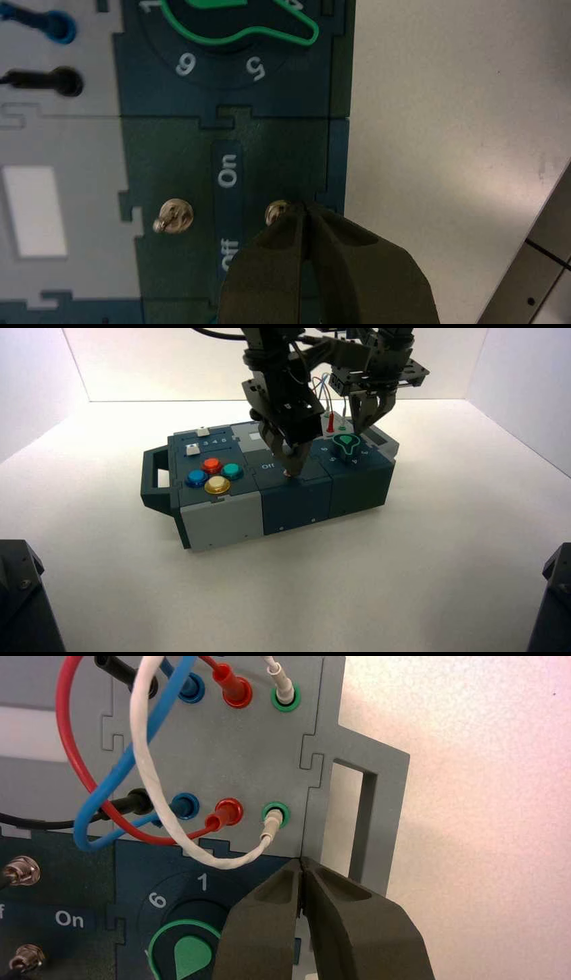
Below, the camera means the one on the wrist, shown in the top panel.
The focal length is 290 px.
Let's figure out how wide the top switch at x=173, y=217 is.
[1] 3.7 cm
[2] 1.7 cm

[2]

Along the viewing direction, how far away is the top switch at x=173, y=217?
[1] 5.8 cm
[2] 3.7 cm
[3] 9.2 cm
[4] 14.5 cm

[4]

